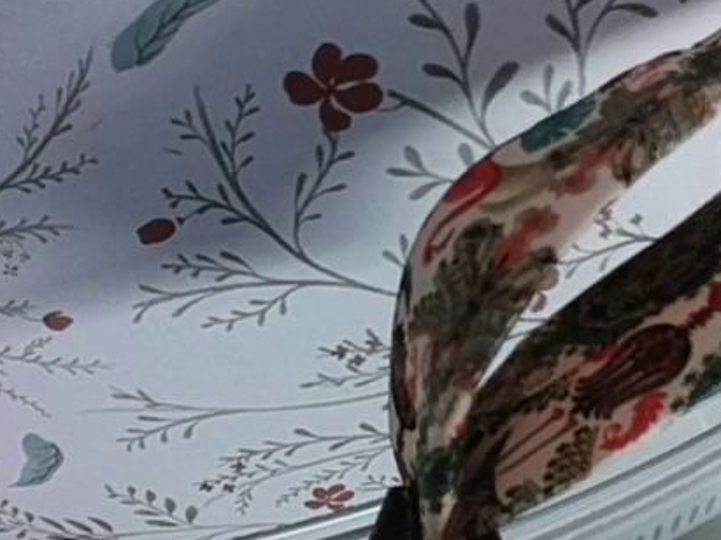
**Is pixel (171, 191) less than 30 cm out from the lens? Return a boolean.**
True

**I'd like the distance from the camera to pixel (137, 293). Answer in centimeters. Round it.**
14 cm, roughly.

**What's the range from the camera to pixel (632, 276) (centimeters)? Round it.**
Roughly 9 cm from the viewpoint.

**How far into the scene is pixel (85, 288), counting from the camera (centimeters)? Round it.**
About 13 cm.

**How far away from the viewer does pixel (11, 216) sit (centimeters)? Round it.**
Pixel (11, 216) sits about 12 cm away.

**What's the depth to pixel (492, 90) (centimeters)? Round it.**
Approximately 13 cm.

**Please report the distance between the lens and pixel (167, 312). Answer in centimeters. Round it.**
Around 14 cm.

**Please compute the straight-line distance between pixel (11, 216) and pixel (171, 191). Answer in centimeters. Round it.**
About 4 cm, straight-line.

